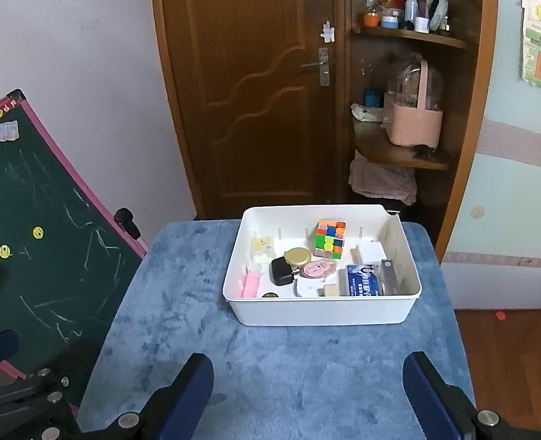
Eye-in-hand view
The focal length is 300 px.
> How far is the spot at pixel [350, 433] from the spot at pixel [458, 102]?
[a] 34.7 in [b] 17.7 in [c] 68.0 in
[a]
> What's the as-the-crow-flies distance from the spot at pixel [337, 425] to the spot at pixel [74, 272]?
[a] 26.1 in [b] 49.1 in [c] 13.8 in [d] 7.3 in
[a]
> What's the distance to the spot at pixel [458, 102] from the camera position?
[a] 13.5 in [b] 19.6 in [c] 28.5 in [d] 9.3 in
[c]
> Which lies at the greater depth: the spot at pixel [337, 425] or the spot at pixel [112, 432]?
[a] the spot at pixel [112, 432] [b] the spot at pixel [337, 425]
[b]
> The spot at pixel [74, 272] vs the spot at pixel [449, 378]: is the first one farther from the camera?
[a] Yes [b] No
[a]
> Of the two, the spot at pixel [350, 433] and the spot at pixel [278, 361], which one is farther back?
[a] the spot at pixel [350, 433] [b] the spot at pixel [278, 361]
[b]
